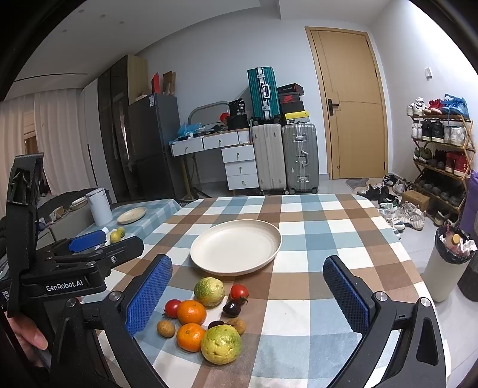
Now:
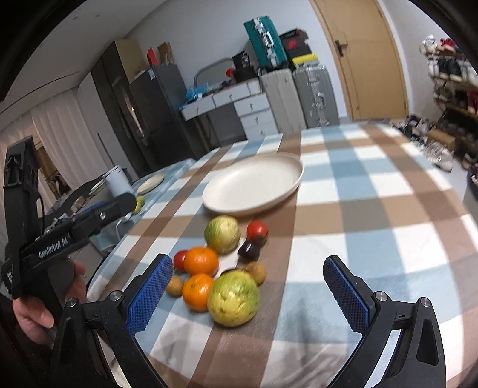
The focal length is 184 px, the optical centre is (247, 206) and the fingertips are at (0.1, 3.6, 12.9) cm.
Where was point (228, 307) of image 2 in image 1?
[220, 351]
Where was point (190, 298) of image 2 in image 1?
[184, 341]
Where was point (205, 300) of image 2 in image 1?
[199, 344]
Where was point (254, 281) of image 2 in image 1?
[238, 333]
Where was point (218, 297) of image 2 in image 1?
[213, 343]
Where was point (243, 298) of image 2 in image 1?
[231, 345]
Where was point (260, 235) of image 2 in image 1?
[242, 297]
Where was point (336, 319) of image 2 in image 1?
[299, 363]
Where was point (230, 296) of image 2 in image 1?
[222, 343]
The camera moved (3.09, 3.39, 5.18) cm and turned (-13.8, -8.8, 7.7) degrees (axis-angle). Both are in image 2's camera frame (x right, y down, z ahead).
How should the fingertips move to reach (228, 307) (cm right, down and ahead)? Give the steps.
Same point in image 1: (220, 351)
Lens distortion: noticeable, but triangulation still works here
With the camera's turn undone = (220, 351) rotated by (13.8, 8.8, -7.7) degrees = (264, 290)
Parallax in x = 264 - 228 = 36 px
Pixels from centre = 264 - 247 = 17 px
Depth = (focal length × move right - pixels from centre × move ahead) / parallax = (184 × 3.09 - 17 × 5.18) / 36 = (568.56 - 88.06) / 36 = 480.5 / 36 = 13.3 cm
Right of the camera ≈ -1.6 cm
Down from the camera ≈ 8.2 cm
From the fingertips = (right, down, depth) - fingertips = (-1.6, 8.2, 13.3) - (0.1, 3.6, 12.9) = (-1.7, 4.6, 0.4) cm
Between the fingers? no
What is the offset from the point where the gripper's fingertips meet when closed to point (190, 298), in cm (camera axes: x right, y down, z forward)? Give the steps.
Same point in image 1: (184, 341)
Lens distortion: too large to triangulate
Depth ≈ 16.3 cm
Right of the camera ≈ -5.8 cm
Down from the camera ≈ 9.3 cm
From the fingertips = (right, down, depth) - fingertips = (-5.8, 9.3, 16.3) - (0.1, 3.6, 12.9) = (-5.9, 5.7, 3.4) cm
Between the fingers? no
